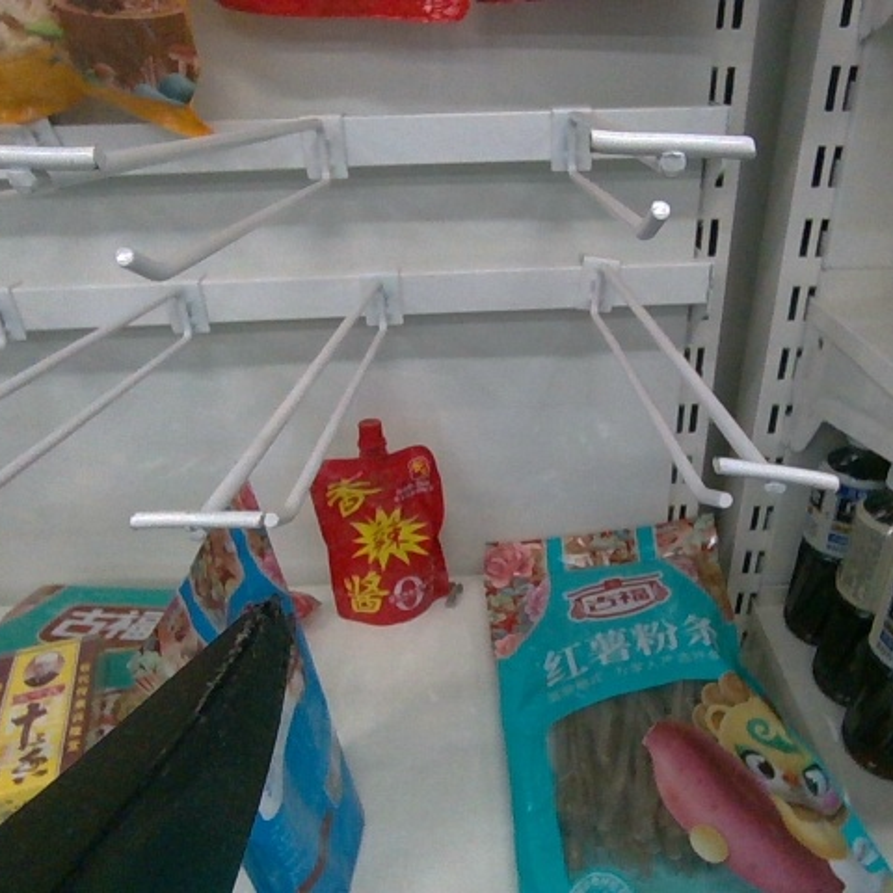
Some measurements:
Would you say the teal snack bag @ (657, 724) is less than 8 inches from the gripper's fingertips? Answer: No.
